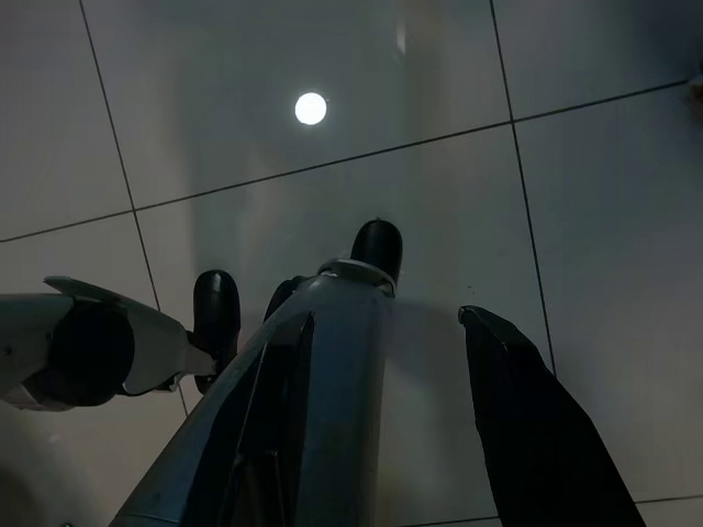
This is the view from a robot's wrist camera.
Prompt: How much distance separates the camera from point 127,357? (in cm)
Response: 37.5 centimetres

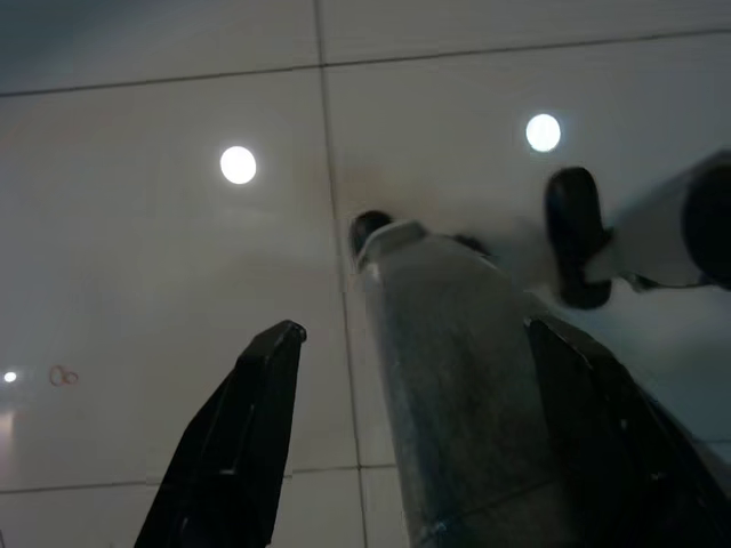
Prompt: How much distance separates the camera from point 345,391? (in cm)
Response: 66.4 centimetres

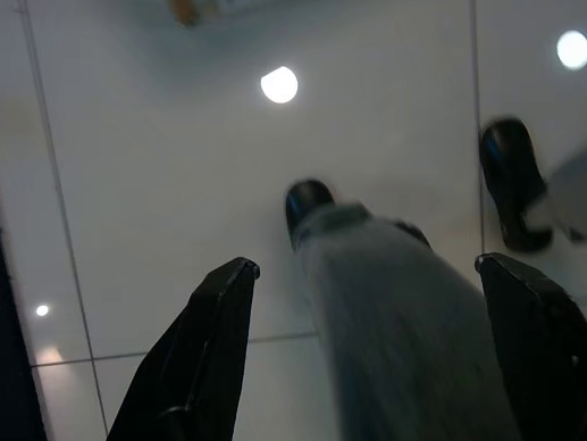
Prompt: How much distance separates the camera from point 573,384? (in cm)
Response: 7.0 centimetres

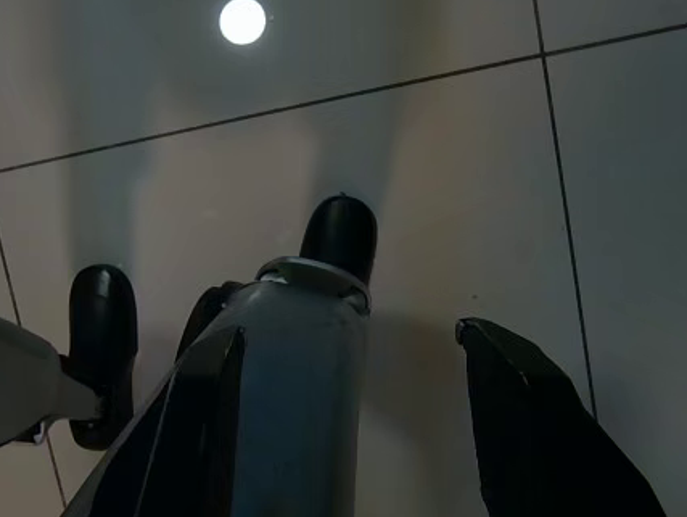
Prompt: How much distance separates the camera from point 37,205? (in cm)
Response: 64.1 centimetres

